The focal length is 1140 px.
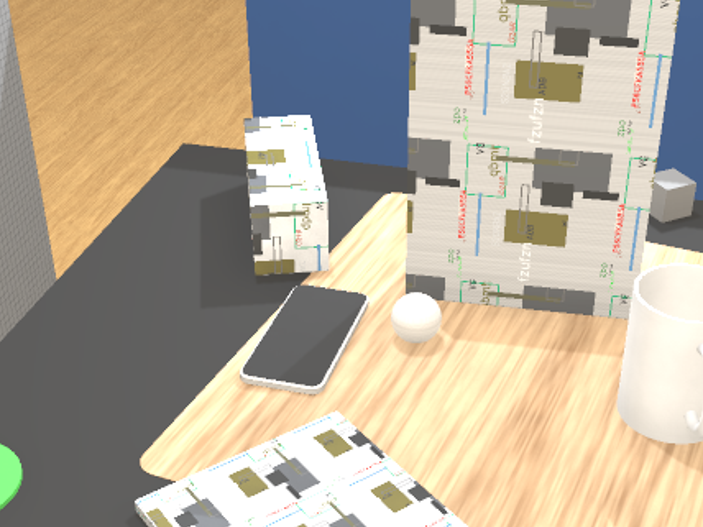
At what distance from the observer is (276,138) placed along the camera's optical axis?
115.3 centimetres

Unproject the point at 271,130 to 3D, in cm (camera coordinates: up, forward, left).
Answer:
(13.5, 117.0, 8.0)

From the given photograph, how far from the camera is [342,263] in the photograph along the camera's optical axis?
3.567ft

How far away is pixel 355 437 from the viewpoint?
2.787 ft

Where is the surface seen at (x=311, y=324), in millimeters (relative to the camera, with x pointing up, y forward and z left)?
(-52, 984, 34)

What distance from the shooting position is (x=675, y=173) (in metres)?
1.165

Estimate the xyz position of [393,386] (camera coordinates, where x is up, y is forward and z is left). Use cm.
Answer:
(-9.9, 92.0, -3.4)

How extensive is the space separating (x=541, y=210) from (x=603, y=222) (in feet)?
0.174

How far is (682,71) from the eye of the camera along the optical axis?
4.585 feet

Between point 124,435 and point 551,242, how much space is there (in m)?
0.388

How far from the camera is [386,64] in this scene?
4.907 ft

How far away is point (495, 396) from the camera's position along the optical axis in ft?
2.974

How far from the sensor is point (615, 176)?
933 mm

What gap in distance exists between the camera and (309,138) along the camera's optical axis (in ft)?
3.781
